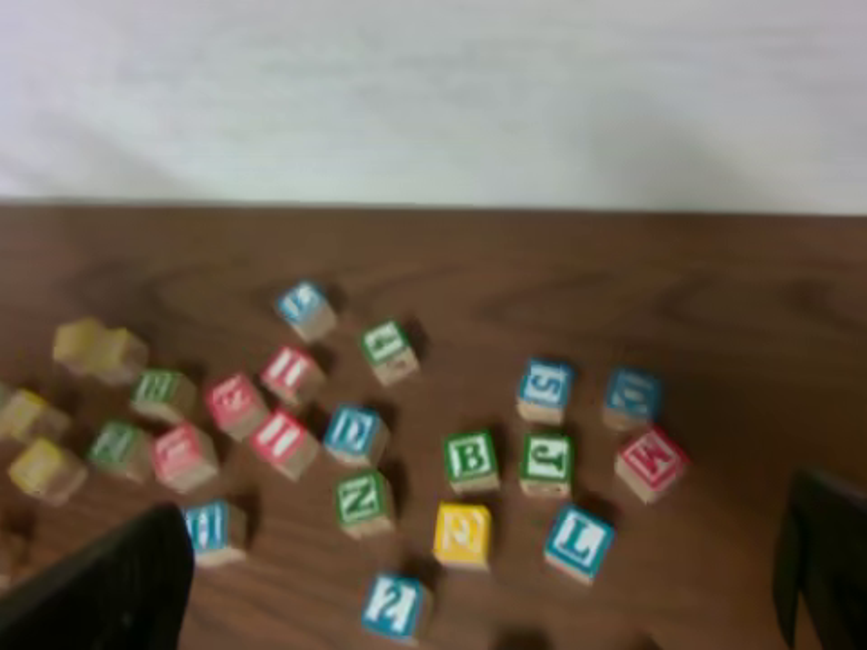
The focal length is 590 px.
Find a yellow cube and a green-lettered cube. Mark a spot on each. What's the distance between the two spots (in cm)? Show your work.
Yellow cube: at (463, 520), depth: about 34.5 cm
Green-lettered cube: at (470, 459), depth: about 36.4 cm
Gap in the image plane: about 3.2 cm
Depth gap = 36.4 - 34.5 = 1.9 cm
Distance = sqrt(gap in the image plane^2 + depth gap^2) = sqrt(3.2^2 + 1.9^2) = 3.7 cm
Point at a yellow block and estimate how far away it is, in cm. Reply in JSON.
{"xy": [33, 470], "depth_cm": 40.4}
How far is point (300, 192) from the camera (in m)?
0.538
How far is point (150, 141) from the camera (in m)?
0.513
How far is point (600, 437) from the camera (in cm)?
39.1
